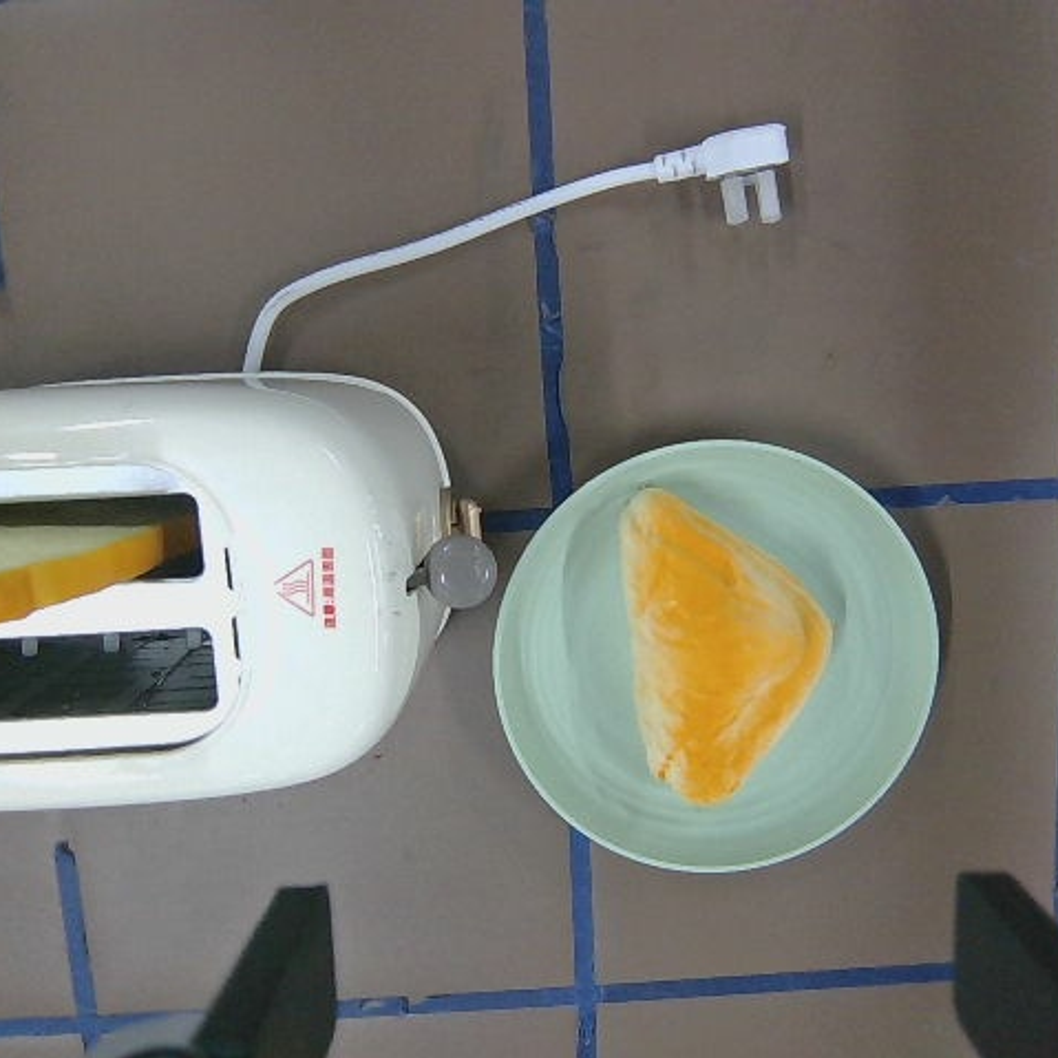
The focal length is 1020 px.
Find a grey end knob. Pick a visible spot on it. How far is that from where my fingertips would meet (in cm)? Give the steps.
Where the fingertips would meet: pixel (638, 907), depth ≈ 16.0 cm
Grey end knob: pixel (456, 573), depth ≈ 33.5 cm
Ahead = object depth - fingertip depth = 33.5 - 16.0 = 17.5 cm
Right of the fingertips ≈ -4.8 cm
Down from the fingertips ≈ -4.4 cm
Total distance = sqrt(ahead^2 + right^2 + down^2) = sqrt(17.5^2 + (-4.8)^2 + (-4.4)^2) = 18.7 cm
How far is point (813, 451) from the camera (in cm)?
46.9
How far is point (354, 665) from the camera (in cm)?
31.5
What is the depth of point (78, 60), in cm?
43.6
